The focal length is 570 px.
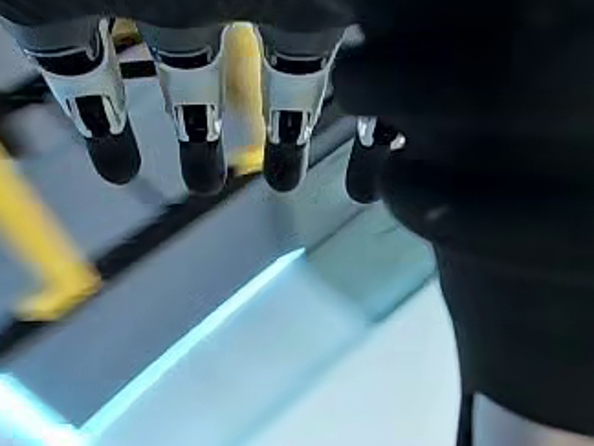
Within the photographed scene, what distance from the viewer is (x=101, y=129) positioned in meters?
0.178

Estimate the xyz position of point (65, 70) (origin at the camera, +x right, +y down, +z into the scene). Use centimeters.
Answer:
(-6.0, -3.8, 15.0)

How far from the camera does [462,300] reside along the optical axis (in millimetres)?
67

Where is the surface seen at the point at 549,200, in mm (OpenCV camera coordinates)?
(22, -2, 56)

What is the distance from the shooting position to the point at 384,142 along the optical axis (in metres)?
0.174

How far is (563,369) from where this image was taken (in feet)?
0.203

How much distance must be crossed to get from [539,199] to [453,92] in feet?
0.041

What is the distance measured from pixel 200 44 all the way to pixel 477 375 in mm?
122

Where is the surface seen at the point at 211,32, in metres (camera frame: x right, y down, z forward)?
(-0.023, -0.048, 0.157)

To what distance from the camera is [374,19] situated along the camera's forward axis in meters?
0.064

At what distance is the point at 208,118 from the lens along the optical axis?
198 mm

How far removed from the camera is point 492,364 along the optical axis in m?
0.067

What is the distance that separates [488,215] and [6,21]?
0.087 meters

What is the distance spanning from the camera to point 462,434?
0.260ft

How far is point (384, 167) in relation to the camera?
0.072 m

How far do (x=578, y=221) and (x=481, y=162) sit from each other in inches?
0.40
